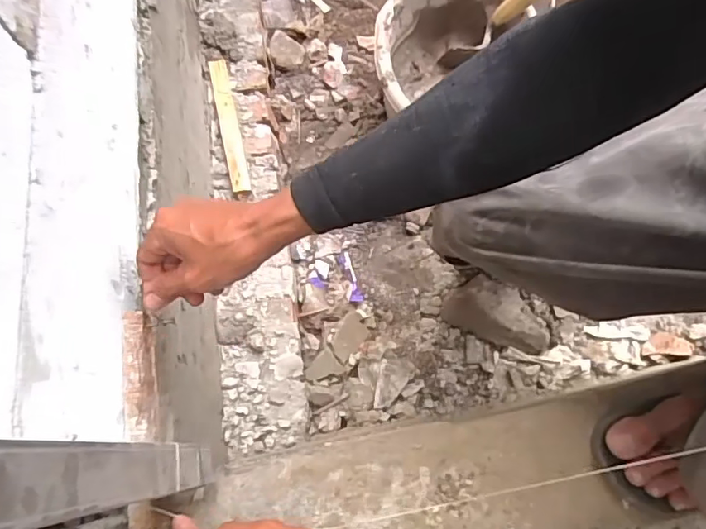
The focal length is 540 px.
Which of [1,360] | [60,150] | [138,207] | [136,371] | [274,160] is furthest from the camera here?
[274,160]

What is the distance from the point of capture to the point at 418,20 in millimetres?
897

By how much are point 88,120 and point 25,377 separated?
0.783 feet

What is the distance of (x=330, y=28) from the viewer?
105.8 centimetres

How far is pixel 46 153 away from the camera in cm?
37.2

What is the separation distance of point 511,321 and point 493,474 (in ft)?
1.33

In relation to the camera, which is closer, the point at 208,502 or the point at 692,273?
the point at 692,273

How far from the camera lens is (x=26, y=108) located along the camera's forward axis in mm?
356

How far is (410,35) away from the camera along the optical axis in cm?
91.6

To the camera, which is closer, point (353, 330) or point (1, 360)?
point (1, 360)

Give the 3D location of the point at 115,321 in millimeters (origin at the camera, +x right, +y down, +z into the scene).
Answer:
(-205, 49, 461)

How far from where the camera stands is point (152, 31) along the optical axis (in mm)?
667

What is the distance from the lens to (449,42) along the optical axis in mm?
943

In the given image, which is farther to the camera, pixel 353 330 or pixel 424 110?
pixel 353 330

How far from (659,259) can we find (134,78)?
540 mm

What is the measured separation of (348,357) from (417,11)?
0.58m

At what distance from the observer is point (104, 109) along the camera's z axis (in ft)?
1.60

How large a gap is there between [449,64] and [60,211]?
0.73 meters

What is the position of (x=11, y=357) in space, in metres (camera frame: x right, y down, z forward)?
(-0.193, 0.053, 0.300)

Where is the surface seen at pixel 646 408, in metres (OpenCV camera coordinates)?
(0.283, 0.139, 0.520)

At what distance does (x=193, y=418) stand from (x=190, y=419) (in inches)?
0.42

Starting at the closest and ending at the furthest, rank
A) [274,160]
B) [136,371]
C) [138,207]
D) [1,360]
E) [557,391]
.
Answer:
[1,360]
[136,371]
[138,207]
[557,391]
[274,160]

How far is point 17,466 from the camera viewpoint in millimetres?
203
